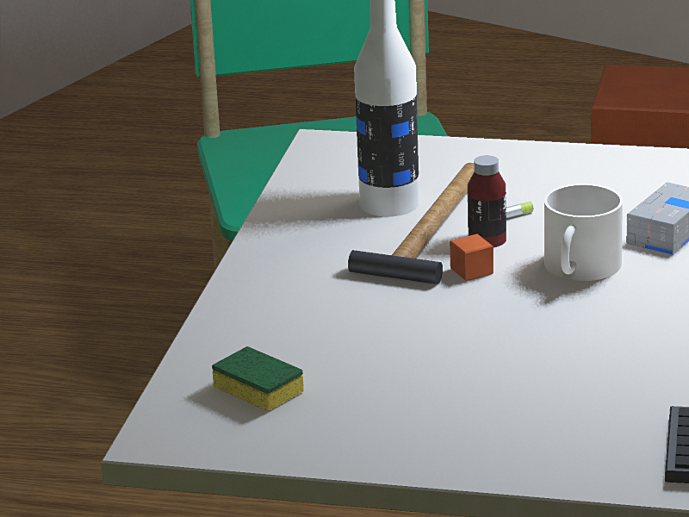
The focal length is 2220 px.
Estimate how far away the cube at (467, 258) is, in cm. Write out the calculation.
Real span ≈ 5.2 cm
Opposite edges: (451, 262), (492, 252)
Span in pixels = sqrt((492 - 451)^2 + (262 - 252)^2) = 42 px
Distance from the camera = focal length * real span / span in pixels = 2220 * 5.2 / 42 = 274.9 cm
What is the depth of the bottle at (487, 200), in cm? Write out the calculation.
Real span ≈ 10.4 cm
Opposite edges: (487, 155), (487, 240)
Span in pixels = 240 - 155 = 85 px
Distance from the camera = focal length * real span / span in pixels = 2220 * 10.4 / 85 = 271.6 cm
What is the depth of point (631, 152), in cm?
292.8
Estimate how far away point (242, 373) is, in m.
2.38
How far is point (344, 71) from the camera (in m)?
5.48
